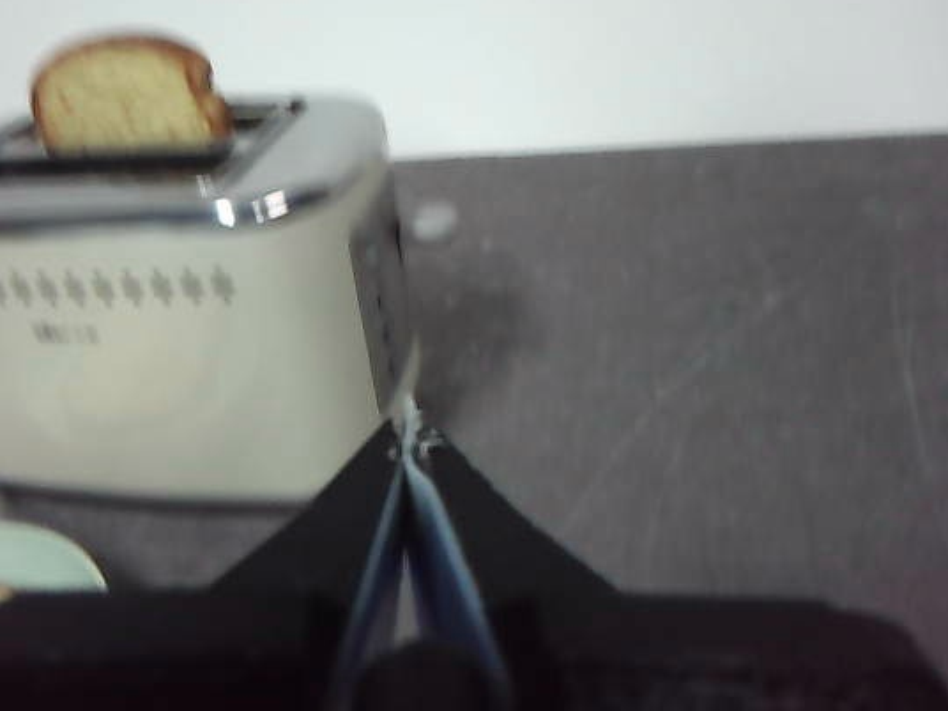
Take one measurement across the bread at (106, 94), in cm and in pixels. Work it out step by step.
Real size ≈ 9.6 cm
Endpoints: (32, 98), (212, 90)
Size in the image = √((212 - 32)² + (98 - 90)²) = 180 px
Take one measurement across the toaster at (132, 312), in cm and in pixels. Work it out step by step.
Real size ≈ 17.5 cm
Endpoints: (119, 157), (149, 495)
Size in the image = √((149 - 119)² + (495 - 157)²) = 339 px
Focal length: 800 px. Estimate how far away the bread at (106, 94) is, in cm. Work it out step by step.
Depth = focal length · real size / size in the image = 800 · 9.6 / 180 = 42.7 cm
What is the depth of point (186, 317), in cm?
34.5
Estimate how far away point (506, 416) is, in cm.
45.8
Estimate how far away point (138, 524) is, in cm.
41.7
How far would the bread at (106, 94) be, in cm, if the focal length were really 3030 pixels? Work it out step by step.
Depth = focal length · real size / size in the image = 3030 · 9.6 / 180 = 161.6 cm
